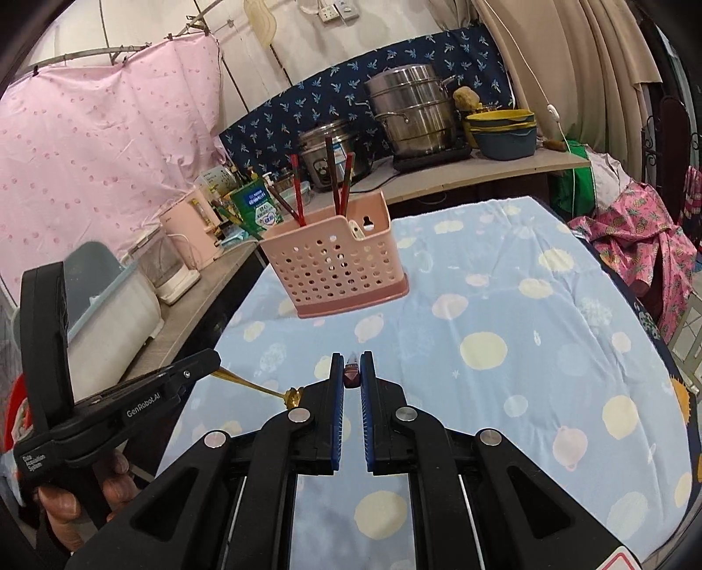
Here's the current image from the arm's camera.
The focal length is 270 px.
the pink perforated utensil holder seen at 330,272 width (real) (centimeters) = 17.9
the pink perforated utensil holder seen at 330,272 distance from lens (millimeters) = 380
